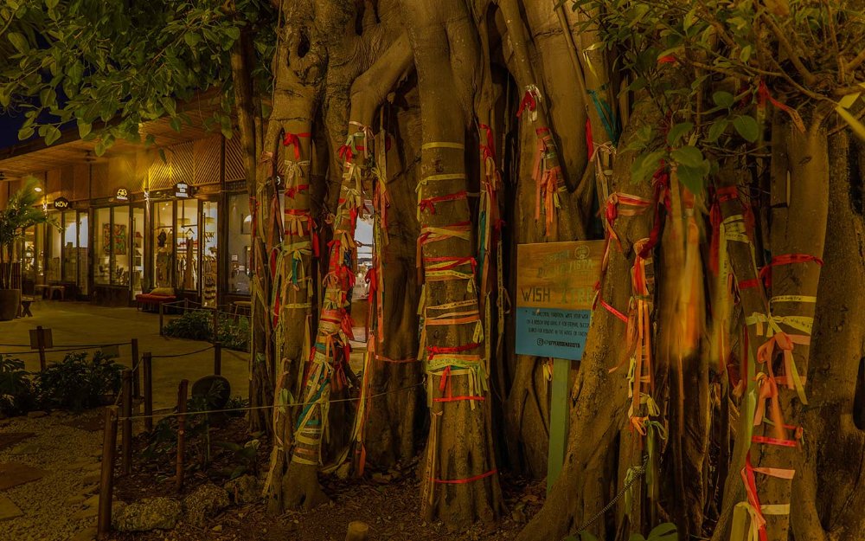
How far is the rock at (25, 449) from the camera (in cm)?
521.1
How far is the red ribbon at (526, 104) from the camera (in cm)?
358.4
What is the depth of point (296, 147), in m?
4.160
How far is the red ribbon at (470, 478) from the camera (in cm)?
331.4
